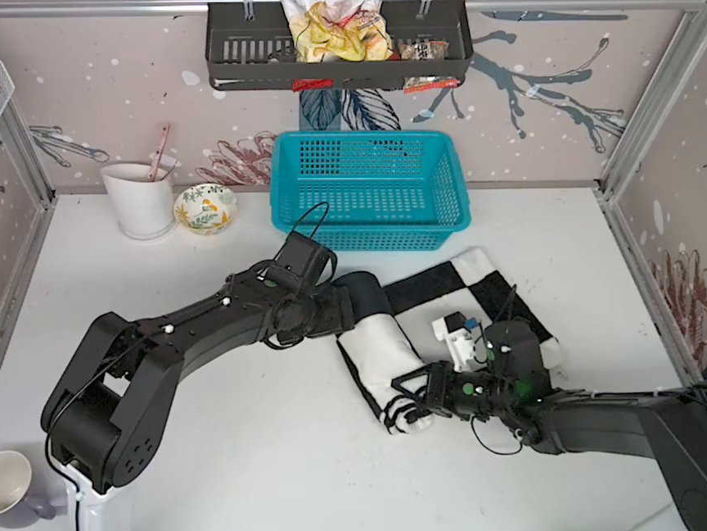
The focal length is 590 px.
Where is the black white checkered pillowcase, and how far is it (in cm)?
(390, 337), 93.1 cm
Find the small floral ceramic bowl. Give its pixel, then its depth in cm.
(206, 210), 119.4 cm
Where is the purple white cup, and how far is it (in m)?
(4, 476), 0.778 m
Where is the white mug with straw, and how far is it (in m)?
(140, 192), 1.062 m
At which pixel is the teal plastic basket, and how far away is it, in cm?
(357, 191), 123.2 cm
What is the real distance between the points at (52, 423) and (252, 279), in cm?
28.5
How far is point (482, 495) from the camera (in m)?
0.847
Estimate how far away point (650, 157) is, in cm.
117.0
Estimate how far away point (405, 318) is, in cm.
102.8
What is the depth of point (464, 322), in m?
0.880
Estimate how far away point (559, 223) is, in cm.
120.2
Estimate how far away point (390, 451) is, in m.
0.885
